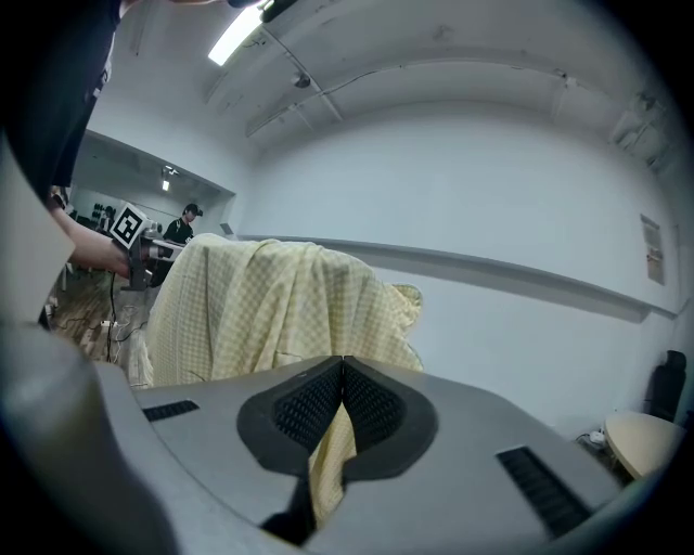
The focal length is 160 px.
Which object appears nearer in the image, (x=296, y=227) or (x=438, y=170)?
(x=438, y=170)

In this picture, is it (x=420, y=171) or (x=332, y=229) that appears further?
(x=332, y=229)

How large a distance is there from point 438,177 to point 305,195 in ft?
4.284

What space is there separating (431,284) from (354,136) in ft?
5.528

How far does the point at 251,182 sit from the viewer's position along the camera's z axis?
2.399 metres

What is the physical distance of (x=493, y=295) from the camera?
33.96 inches

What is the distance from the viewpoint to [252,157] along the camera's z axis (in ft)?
7.443

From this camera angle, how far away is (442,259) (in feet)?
3.476

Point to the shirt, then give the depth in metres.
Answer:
[272,305], 0.110 metres

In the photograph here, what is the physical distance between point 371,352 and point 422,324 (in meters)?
1.107

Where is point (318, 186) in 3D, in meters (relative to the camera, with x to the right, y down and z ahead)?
(-0.297, -0.930, 1.576)

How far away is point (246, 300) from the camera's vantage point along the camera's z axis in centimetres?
11.1

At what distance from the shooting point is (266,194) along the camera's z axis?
207.4 centimetres

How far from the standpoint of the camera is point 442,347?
3.227 feet

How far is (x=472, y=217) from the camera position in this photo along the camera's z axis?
88.8cm

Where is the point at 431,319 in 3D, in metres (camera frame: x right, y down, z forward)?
(0.587, 0.300, 1.054)

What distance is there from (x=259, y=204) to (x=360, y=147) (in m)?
1.602

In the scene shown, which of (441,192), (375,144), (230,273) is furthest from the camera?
(375,144)
